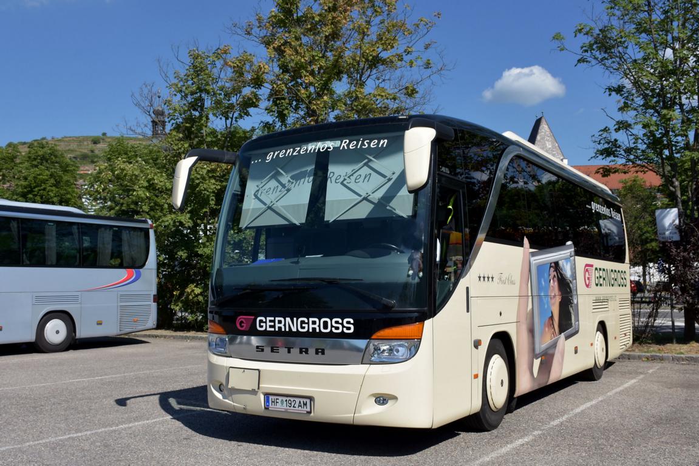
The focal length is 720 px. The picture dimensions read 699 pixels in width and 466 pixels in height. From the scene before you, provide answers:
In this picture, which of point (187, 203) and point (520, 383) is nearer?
point (520, 383)

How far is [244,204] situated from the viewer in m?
7.38

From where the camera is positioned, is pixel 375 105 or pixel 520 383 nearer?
pixel 520 383

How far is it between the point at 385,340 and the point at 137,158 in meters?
19.3

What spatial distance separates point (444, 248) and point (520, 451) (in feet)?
6.40

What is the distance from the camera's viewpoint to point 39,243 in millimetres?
16562

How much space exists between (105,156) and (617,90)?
24.9m

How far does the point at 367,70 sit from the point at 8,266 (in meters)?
11.7

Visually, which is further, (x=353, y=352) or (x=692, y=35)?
(x=692, y=35)

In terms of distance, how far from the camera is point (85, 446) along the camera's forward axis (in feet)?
21.8

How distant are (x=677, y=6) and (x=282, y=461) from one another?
46.4 feet

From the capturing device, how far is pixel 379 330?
6.11 m

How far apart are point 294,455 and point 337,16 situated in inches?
679

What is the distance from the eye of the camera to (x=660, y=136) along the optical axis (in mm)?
15883

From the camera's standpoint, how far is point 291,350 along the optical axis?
6.46 meters

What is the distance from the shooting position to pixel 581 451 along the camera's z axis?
6535mm

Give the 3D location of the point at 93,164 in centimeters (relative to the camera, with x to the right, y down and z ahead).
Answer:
(-838, -224, 2362)

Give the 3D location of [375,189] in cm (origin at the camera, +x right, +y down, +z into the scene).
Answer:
(23, -40, 663)

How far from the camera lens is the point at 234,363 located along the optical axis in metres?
6.78

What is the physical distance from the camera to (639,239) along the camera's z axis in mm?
23125

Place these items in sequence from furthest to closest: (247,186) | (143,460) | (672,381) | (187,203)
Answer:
(187,203) → (672,381) → (247,186) → (143,460)

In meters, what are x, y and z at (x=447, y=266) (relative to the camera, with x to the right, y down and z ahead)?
(0.90, 0.30, 6.57)

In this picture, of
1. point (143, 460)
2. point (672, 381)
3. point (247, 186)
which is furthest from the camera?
point (672, 381)
